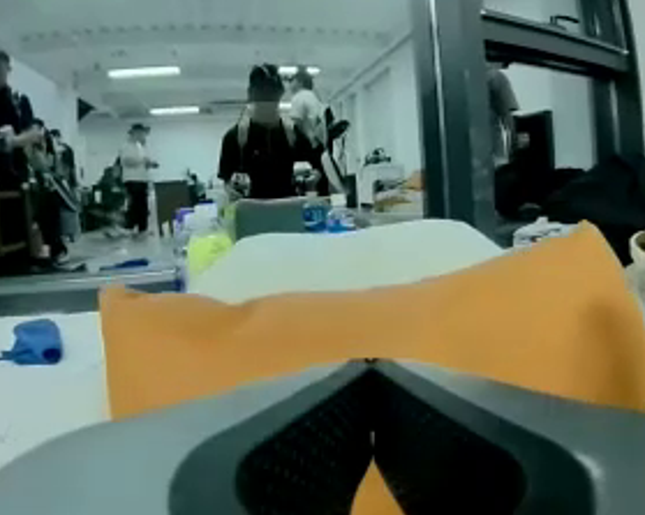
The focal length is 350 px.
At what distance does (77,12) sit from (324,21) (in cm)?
323.7

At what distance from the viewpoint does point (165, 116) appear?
16.136 ft

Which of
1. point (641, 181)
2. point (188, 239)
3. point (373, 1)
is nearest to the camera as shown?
point (188, 239)

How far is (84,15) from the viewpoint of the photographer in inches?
130.17

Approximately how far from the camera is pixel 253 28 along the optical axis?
4355 millimetres

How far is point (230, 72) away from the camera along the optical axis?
16.239ft

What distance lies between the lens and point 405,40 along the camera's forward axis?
438.2 cm

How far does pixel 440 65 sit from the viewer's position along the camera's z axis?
0.846m

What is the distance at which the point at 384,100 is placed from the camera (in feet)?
17.509

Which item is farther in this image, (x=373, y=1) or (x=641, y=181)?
(x=373, y=1)

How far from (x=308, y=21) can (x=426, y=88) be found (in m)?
4.330

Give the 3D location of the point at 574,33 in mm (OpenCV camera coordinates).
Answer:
(862, -762, 853)

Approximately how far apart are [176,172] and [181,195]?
0.606 meters

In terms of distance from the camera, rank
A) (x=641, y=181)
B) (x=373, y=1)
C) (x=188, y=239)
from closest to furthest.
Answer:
(x=188, y=239), (x=641, y=181), (x=373, y=1)

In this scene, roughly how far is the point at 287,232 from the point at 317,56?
467.5 cm

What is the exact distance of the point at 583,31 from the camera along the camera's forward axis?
103.9 cm

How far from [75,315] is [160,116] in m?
5.148

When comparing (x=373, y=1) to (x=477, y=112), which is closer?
(x=477, y=112)

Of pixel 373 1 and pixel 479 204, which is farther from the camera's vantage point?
pixel 373 1

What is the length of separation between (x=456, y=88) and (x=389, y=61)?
4900mm

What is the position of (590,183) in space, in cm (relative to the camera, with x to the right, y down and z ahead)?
(76.7, -19.2, 80.7)

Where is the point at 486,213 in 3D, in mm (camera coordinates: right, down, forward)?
(427, -107, 842)

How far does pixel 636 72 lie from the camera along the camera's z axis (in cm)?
91.6
